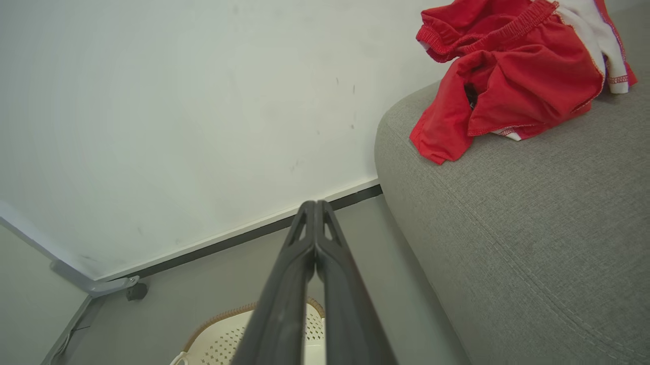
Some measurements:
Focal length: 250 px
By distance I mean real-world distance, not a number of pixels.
> Let me check the distance from the spot at 117,39 to the spot at 167,251.
647 mm
> Let me check the distance from the spot at 102,130 to the spot at 474,17.
812 mm
> Let me check the distance from the spot at 400,160 to the spot at 117,38.
638 mm
> Determine whether the spot at 278,113 or the spot at 167,251 is closer to the camera.
the spot at 278,113
> If I'm looking through this camera, how far away is the spot at 474,17?
285 mm
> the depth at the spot at 400,160?
402 mm
